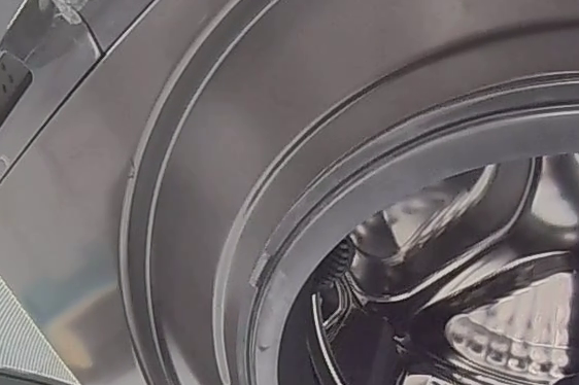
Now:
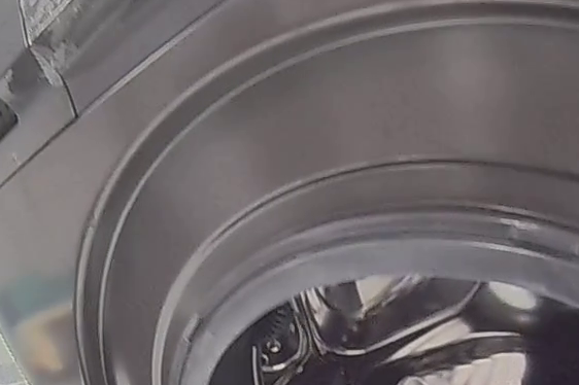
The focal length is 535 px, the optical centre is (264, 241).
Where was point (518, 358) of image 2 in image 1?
[563, 281]
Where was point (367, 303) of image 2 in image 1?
[404, 245]
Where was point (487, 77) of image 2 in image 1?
out of view
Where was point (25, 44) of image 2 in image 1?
out of view
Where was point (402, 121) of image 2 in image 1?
out of view
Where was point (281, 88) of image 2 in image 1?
out of view
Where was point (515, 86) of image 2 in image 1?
out of view
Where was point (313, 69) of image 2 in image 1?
out of view
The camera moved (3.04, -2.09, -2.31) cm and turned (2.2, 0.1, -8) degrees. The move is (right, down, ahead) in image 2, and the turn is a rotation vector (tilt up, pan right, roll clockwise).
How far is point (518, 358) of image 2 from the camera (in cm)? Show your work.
In image 1: (563, 281)
Lens distortion: too large to triangulate
Estimated depth: about 47.2 cm
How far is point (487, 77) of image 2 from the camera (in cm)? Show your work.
In image 1: out of view, so can't triangulate
Estimated depth: about 14.9 cm
